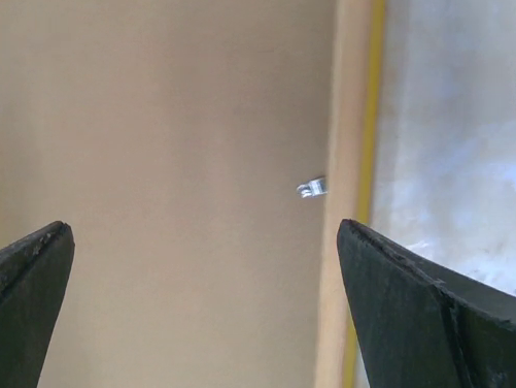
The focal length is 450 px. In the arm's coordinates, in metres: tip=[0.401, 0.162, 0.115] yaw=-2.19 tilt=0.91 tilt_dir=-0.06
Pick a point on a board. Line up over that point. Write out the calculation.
Board: pixel (161, 143)
Where the gripper would land: (315, 186)
Gap right in the picture ≈ -0.103 m
Gap up in the picture ≈ 0.016 m
Picture right, in the arm's axes = (cos(yaw), sin(yaw)) = (cos(-2.19), sin(-2.19)) = (-0.580, -0.814)
Picture up, in the arm's axes = (-sin(yaw), cos(yaw)) = (0.814, -0.580)
Move = gap right · picture right + gap up · picture up = -0.103 · (-0.580, -0.814) + 0.016 · (0.814, -0.580) = (0.073, 0.075) m
New position = tip + move = (0.401, 0.162) + (0.073, 0.075) = (0.474, 0.237) m
Length of the move = √(0.073² + 0.075²) = 0.105 m
Lined up to begin with (within 0.02 m)? 0.105 ≥ 0.02, so no
